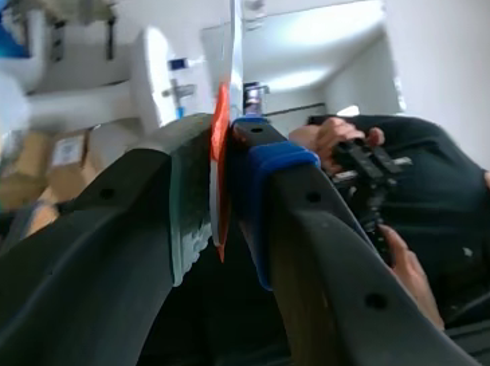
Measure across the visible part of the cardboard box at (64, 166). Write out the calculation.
True size ≈ 18.8 cm
Edge pixels: (47, 173), (94, 157)
Size in pixels = √((94 - 47)² + (173 - 157)²) = 50 px
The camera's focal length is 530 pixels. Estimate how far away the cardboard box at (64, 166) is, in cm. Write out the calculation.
Depth = focal length × true size / size in pixels = 530 × 18.8 / 50 = 199.3 cm
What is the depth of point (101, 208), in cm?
8.3
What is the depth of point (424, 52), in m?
2.311
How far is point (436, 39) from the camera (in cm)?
231.4
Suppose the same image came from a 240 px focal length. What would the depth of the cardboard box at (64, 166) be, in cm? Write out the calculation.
Depth = focal length × true size / size in pixels = 240 × 18.8 / 50 = 90.2 cm
